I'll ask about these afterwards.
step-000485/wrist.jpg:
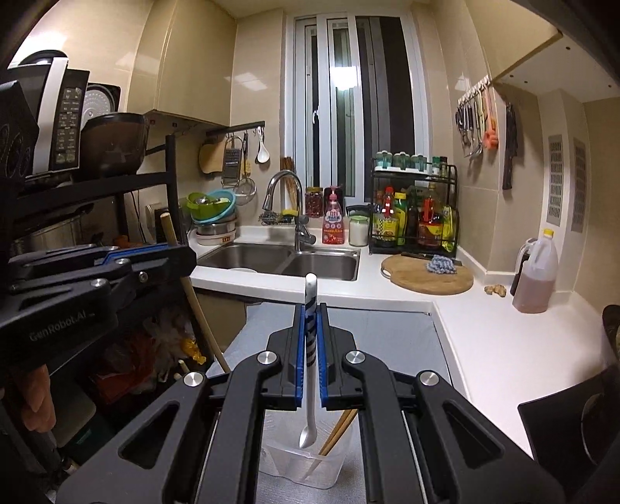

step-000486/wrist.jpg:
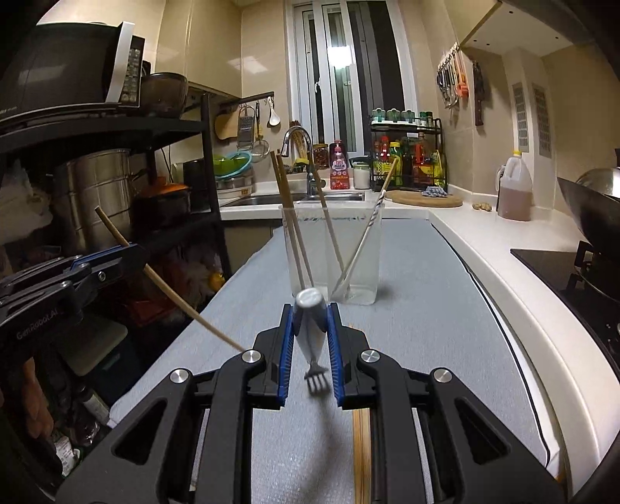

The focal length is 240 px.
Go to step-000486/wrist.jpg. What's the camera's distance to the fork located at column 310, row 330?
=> The camera is 0.115m from the fork located at column 310, row 330.
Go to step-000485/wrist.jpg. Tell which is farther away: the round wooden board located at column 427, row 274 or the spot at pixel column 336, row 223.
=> It would be the spot at pixel column 336, row 223.
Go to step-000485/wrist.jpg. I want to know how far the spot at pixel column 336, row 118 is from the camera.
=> The camera is 1.137m from the spot at pixel column 336, row 118.
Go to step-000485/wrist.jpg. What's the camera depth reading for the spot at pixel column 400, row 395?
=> About 0.063m.
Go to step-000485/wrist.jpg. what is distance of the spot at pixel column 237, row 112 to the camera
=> It's 1.123m away.
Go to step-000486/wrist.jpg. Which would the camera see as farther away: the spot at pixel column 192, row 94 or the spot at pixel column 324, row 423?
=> My answer is the spot at pixel column 192, row 94.
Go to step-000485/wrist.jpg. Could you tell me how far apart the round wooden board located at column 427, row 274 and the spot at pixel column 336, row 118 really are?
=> Around 0.931m.
